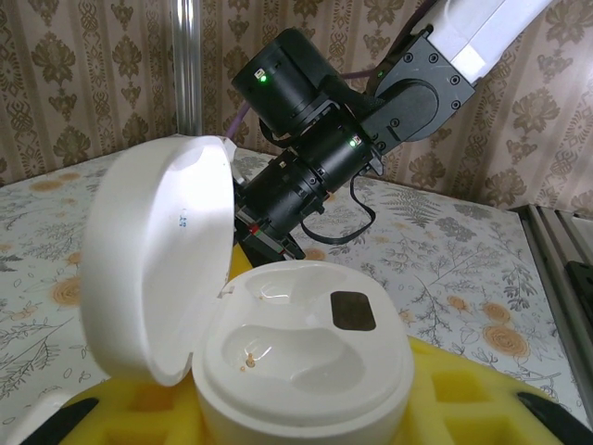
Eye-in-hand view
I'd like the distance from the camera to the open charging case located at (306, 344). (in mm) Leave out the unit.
69

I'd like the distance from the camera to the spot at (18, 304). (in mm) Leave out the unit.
310

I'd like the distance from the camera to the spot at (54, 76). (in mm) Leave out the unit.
546

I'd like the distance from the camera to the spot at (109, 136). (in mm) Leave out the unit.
669

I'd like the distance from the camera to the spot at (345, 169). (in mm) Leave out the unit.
292

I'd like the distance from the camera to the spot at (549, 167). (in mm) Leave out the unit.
614

